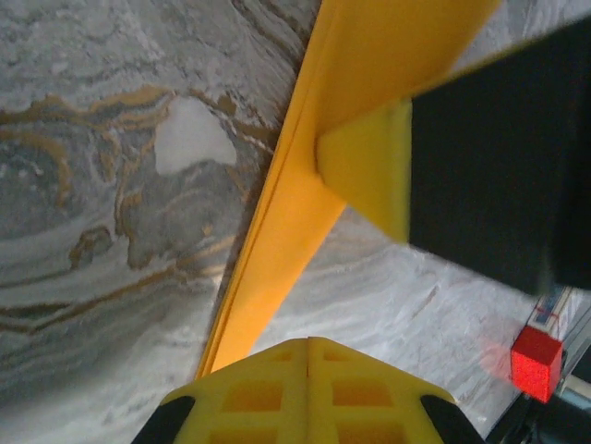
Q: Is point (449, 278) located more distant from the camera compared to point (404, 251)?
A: Yes
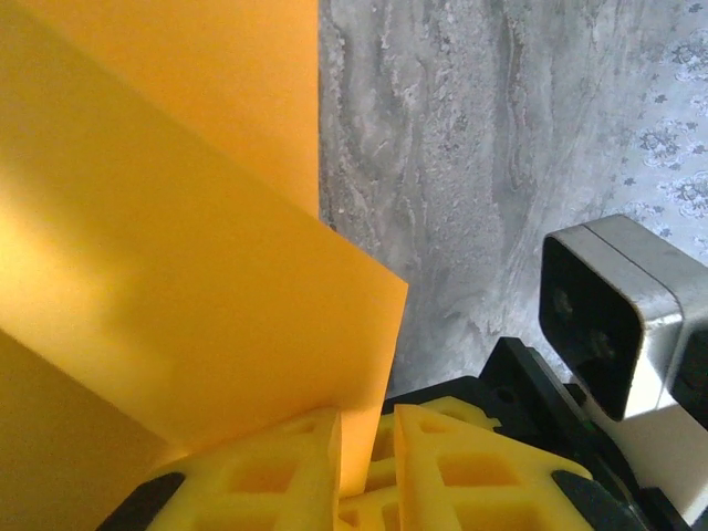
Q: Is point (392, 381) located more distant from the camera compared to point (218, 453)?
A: Yes
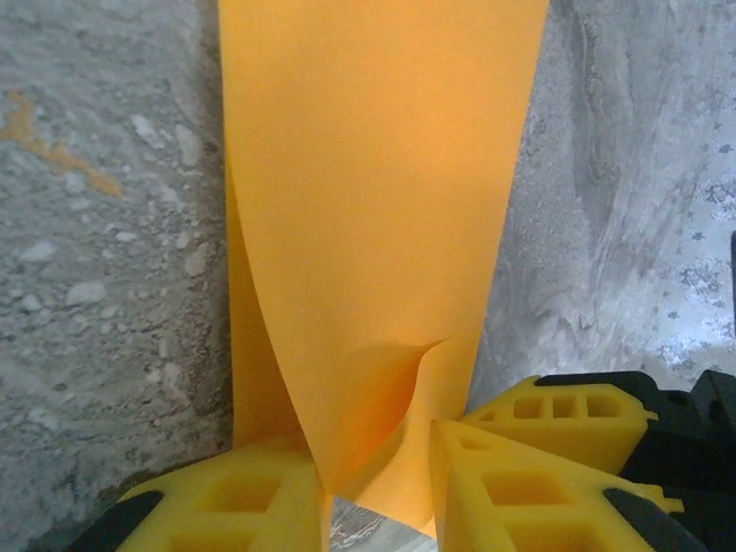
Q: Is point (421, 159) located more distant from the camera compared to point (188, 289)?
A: Yes
